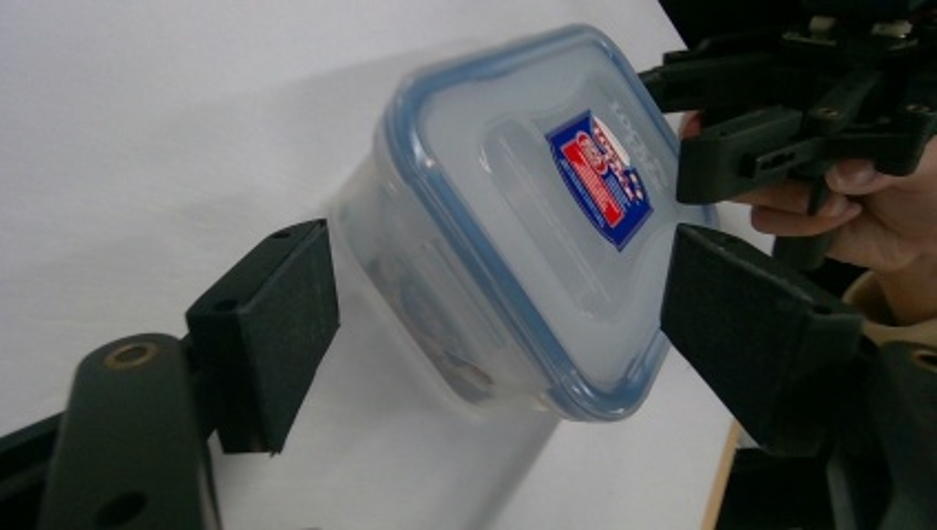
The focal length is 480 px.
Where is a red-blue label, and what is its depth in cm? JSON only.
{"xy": [591, 155], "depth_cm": 14.2}
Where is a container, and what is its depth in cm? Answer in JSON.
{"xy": [522, 299], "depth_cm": 11.1}
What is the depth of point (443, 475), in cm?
13.2
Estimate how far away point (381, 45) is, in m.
0.176
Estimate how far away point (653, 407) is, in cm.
20.2
